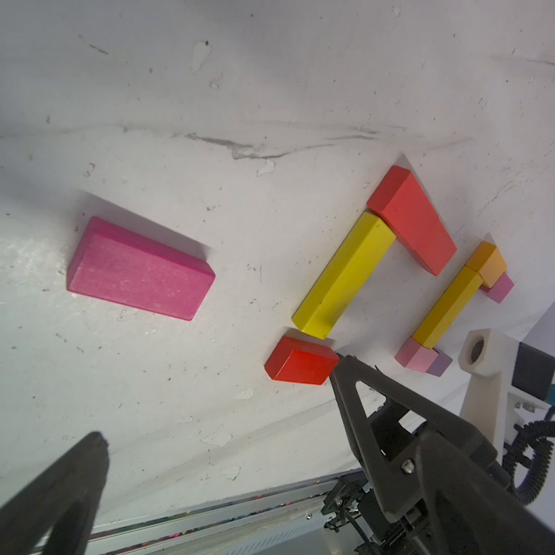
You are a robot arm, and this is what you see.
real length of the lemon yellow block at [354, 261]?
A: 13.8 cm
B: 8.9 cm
B
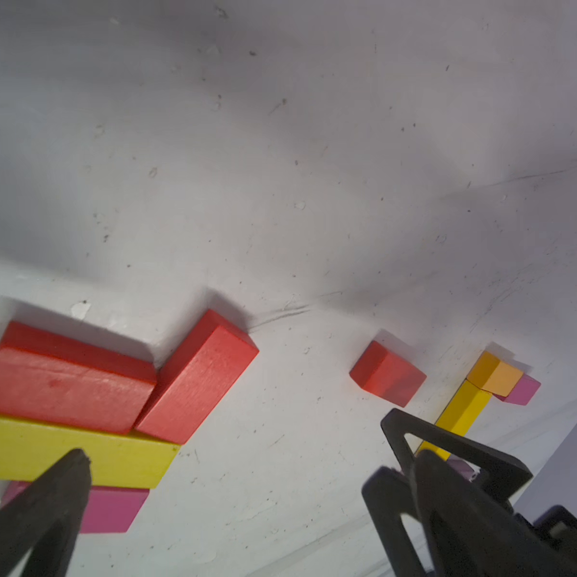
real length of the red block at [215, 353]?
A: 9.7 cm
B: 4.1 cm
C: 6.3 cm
C
